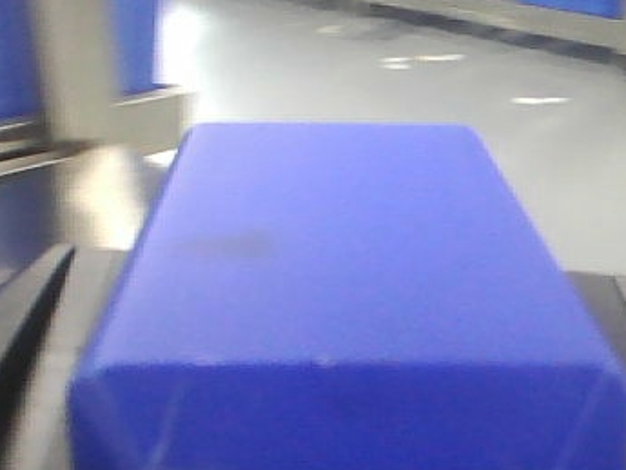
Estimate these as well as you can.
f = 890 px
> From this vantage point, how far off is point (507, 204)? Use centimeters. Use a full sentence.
The depth of point (507, 204) is 10.4 centimeters.
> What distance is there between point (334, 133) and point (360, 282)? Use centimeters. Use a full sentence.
The 3D distance between point (334, 133) and point (360, 282) comes to 4.3 centimeters.
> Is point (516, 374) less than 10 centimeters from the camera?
Yes
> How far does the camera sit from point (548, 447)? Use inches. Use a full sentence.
The distance from the camera to point (548, 447) is 2.7 inches.
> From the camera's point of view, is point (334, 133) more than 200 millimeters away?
No
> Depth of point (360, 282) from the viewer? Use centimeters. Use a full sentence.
Measured from the camera, point (360, 282) is 8.7 centimeters away.
